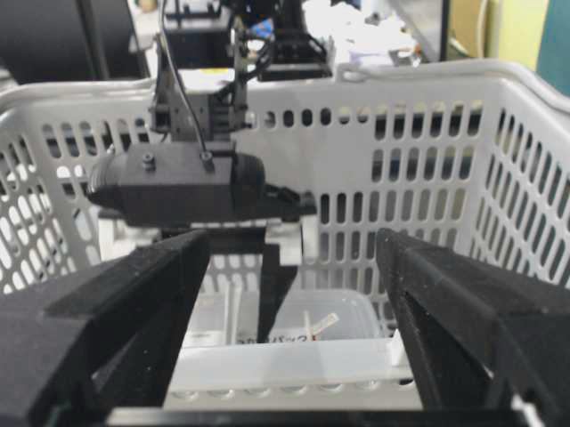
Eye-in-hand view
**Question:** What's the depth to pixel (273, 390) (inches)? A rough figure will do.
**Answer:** Looks like 10 inches.

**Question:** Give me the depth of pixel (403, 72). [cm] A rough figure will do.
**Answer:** I'd say 43 centimetres.

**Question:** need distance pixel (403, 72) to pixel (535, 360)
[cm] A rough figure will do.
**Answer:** About 38 centimetres.

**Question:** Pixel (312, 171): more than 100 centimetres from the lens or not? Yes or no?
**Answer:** no

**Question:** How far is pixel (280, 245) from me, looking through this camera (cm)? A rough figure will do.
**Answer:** Around 34 centimetres.

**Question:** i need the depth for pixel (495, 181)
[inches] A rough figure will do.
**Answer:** About 18 inches.

